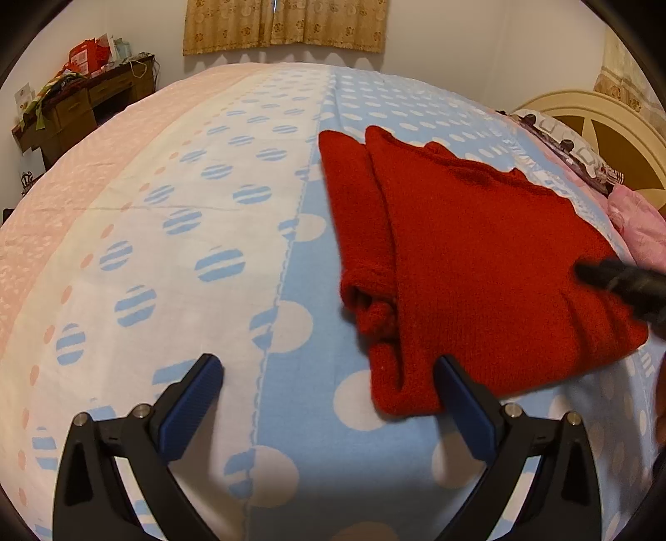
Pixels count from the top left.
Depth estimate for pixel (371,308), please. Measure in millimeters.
Roughly 114mm.
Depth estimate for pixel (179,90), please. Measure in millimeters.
Roughly 440mm.
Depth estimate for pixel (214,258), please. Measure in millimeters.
Roughly 143mm.
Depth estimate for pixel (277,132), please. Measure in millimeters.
Roughly 258mm.
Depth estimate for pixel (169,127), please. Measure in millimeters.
Roughly 268mm.
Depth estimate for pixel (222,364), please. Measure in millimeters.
Roughly 106mm.
